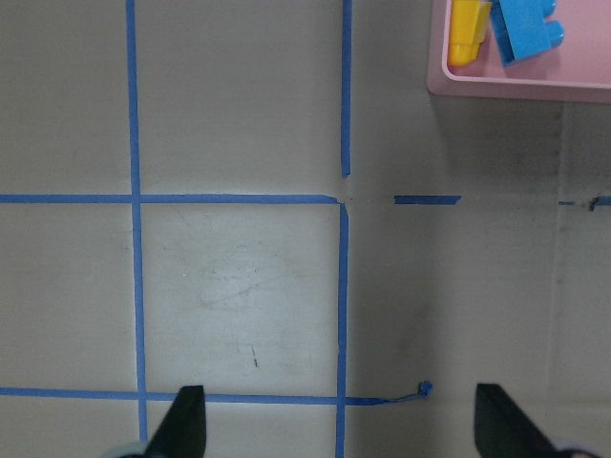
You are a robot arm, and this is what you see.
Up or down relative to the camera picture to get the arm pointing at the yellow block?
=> Pointing the TCP at the yellow block means moving it in the image up.
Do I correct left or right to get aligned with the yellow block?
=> To line up with the yellow block, the gripper must shift right.
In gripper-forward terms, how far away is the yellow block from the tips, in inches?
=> To be level with the yellow block, the gripper must still advance 11.1 inches.
